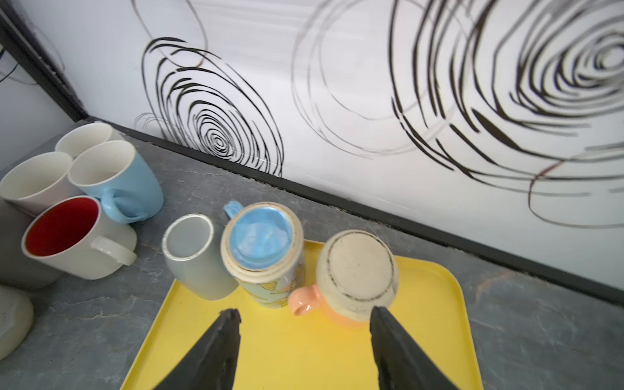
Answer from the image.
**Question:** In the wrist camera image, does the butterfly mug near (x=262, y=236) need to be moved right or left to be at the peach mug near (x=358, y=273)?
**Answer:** right

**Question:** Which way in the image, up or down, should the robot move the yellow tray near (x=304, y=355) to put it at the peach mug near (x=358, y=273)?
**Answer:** up

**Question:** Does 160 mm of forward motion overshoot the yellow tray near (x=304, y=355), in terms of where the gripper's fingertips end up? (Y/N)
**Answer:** Y.

